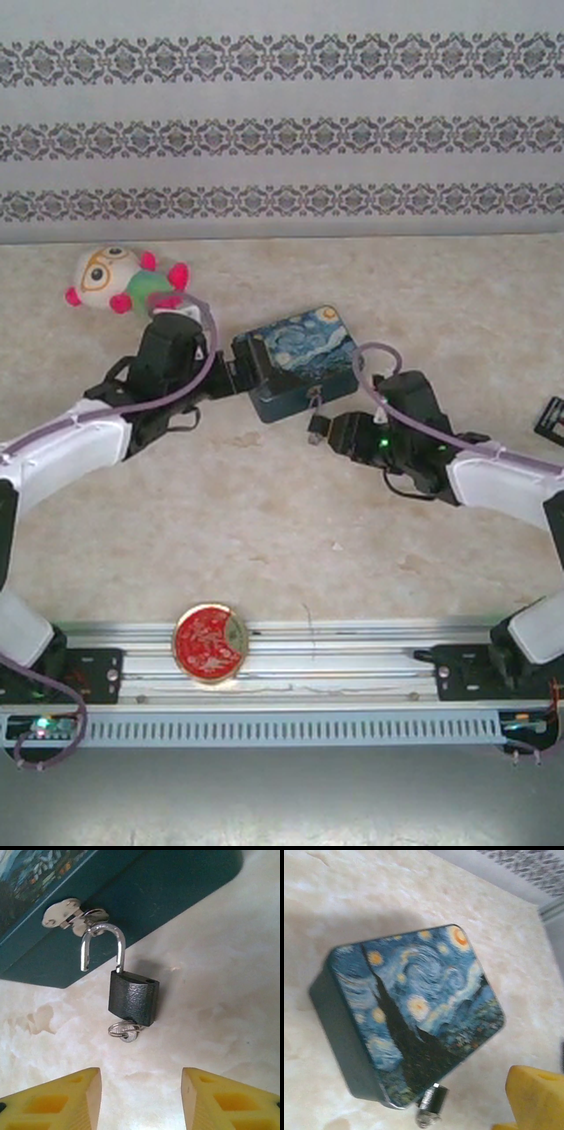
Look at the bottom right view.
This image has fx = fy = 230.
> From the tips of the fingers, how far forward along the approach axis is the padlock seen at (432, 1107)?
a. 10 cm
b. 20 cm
a
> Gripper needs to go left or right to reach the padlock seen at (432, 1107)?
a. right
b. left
a
